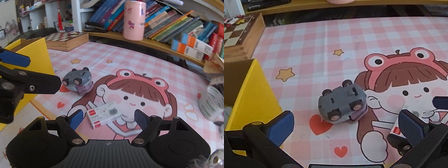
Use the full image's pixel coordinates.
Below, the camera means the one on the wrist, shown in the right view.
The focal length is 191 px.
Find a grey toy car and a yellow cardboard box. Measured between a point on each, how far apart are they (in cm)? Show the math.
Grey toy car: at (342, 106), depth: about 22.6 cm
Yellow cardboard box: at (254, 94), depth: about 17.2 cm
Difference in the image plane: about 8.9 cm
Depth difference = 22.6 - 17.2 = 5.4 cm
Straight-line distance = sqrt(difference in the image plane^2 + depth difference^2) = sqrt(8.9^2 + 5.4^2) = 10.4 cm
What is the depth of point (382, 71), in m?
0.324
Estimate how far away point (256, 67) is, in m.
0.180
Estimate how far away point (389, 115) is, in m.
0.260
